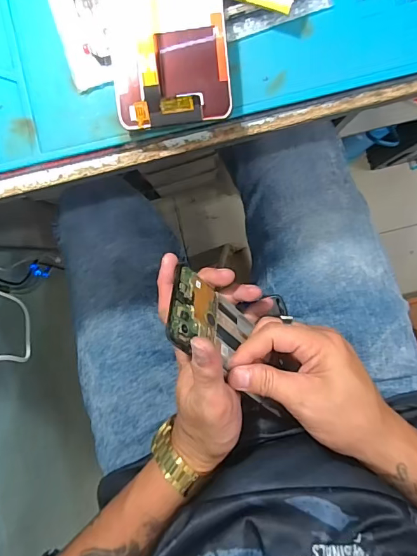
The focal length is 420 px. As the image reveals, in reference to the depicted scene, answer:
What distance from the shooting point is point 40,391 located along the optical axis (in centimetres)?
71.2

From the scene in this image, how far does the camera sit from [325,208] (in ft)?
1.371

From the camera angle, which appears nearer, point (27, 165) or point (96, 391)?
point (27, 165)

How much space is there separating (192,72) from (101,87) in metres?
0.062

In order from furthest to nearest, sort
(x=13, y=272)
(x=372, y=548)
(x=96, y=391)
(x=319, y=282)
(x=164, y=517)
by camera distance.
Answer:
(x=13, y=272) → (x=96, y=391) → (x=319, y=282) → (x=164, y=517) → (x=372, y=548)

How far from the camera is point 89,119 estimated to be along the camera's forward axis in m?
0.266

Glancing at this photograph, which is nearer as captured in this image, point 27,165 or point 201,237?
point 27,165

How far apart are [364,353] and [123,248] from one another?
28.0cm

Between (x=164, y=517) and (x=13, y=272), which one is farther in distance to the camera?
(x=13, y=272)

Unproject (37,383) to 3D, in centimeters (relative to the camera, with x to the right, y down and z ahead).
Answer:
(-28.8, 17.3, 70.8)

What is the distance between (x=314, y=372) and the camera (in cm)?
30.9

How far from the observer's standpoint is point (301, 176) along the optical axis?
1.397 feet

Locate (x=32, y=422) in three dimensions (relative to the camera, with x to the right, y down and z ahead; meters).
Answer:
(-0.278, 0.225, 0.670)

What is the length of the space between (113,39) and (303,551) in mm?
353

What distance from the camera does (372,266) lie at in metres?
0.416

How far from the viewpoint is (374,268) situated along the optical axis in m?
0.415

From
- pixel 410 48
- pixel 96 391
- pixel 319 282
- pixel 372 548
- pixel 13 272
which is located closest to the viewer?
pixel 410 48

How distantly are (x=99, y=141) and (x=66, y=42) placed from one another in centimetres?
6.6

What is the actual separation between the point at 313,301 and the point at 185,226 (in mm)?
604

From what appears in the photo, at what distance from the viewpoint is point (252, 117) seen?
0.267 m

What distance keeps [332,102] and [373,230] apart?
195 mm

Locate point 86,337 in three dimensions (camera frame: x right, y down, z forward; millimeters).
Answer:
(-135, 65, 466)

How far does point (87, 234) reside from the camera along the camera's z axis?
501 millimetres
